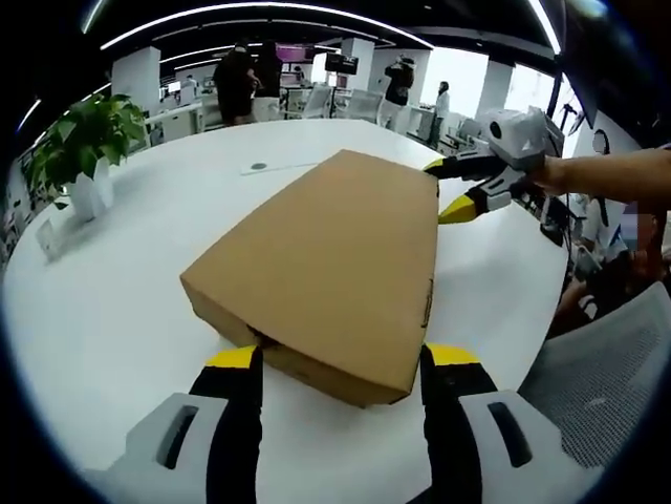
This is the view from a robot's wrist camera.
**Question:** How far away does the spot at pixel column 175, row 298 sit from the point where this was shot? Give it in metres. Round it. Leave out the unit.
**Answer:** 0.20

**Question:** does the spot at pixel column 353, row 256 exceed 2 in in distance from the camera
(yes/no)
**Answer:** Yes.

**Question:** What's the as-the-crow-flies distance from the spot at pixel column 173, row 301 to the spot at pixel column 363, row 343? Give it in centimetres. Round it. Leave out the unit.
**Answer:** 22

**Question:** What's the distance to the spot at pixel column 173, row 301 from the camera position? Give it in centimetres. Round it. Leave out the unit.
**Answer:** 19

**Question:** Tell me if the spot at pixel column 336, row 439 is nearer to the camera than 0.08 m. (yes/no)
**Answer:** No.

